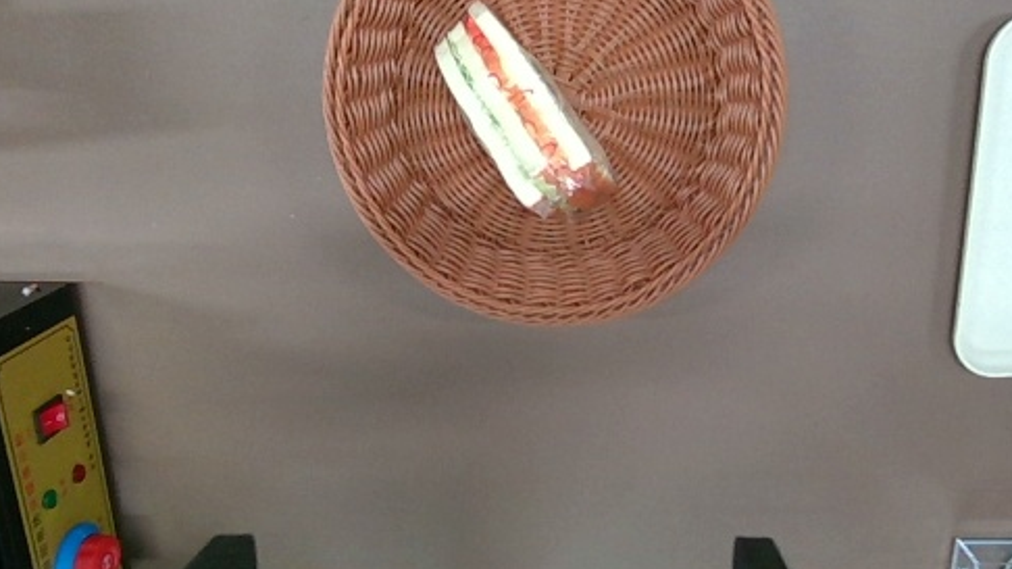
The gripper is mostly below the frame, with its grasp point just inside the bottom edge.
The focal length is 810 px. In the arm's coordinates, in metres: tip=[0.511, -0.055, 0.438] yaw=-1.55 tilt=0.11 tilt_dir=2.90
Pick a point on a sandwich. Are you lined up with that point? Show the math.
Sandwich: at (525, 115)
Where the gripper would land: (558, 197)
Gap right in the image ≈ -0.015 m
Gap up in the image ≈ 0.064 m
Image right, in the arm's axes = (cos(yaw), sin(yaw)) = (cos(-1.55), sin(-1.55)) = (0.021, -1.000)
Image up, in the arm's axes = (-sin(yaw), cos(yaw)) = (1.000, 0.021)
Move = gap right × image right + gap up × image up = -0.015 × (0.021, -1.000) + 0.064 × (1.000, 0.021) = (0.064, 0.016) m
Goal = tip + move = (0.511, -0.055) + (0.064, 0.016) = (0.575, -0.039) m
Length of the move = √(0.064² + 0.016²) = 0.066 m
Lined up (within 0.02 m)? 0.066 ≥ 0.02, so no
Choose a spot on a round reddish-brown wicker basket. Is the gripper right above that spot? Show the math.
Round reddish-brown wicker basket: at (681, 196)
Where the gripper would land: (558, 197)
Gap right in the image ≈ 0.087 m
Gap up in the image ≈ 0.002 m
Image right, in the arm's axes = (cos(yaw), sin(yaw)) = (cos(-1.55), sin(-1.55)) = (0.021, -1.000)
Image up, in the arm's axes = (-sin(yaw), cos(yaw)) = (1.000, 0.021)
Move = gap right × image right + gap up × image up = 0.087 × (0.021, -1.000) + 0.002 × (1.000, 0.021) = (0.004, -0.087) m
Goal = tip + move = (0.511, -0.055) + (0.004, -0.087) = (0.515, -0.142) m
Length of the move = √(0.004² + (-0.087)²) = 0.087 m
Lined up (within 0.02 m)? 0.087 ≥ 0.02, so no
